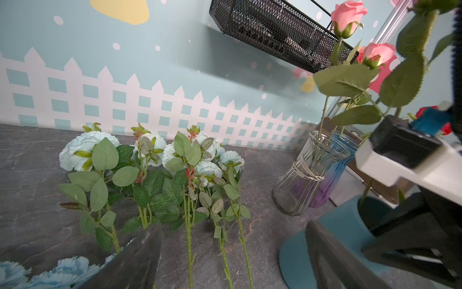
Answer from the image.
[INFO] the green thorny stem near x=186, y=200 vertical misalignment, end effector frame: 0.150m down
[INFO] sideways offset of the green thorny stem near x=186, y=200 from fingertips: 0.090m left
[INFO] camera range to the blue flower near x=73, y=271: 0.182m
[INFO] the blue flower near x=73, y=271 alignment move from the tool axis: 0.181m left, 0.118m down
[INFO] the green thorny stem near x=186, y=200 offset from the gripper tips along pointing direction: 0.167m
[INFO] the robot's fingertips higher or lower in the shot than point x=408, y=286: higher
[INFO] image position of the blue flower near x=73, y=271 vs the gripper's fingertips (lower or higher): lower
